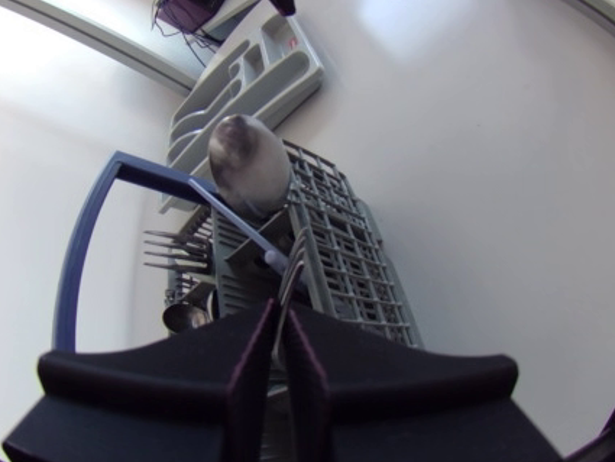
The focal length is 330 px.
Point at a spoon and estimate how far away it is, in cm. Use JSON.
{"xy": [249, 160], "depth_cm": 14.0}
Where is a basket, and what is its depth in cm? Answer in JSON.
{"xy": [366, 261], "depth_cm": 19.9}
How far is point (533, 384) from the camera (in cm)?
13.8
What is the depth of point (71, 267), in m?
0.134
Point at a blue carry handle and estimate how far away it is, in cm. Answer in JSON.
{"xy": [81, 261], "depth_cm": 14.1}
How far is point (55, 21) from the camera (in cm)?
61.9
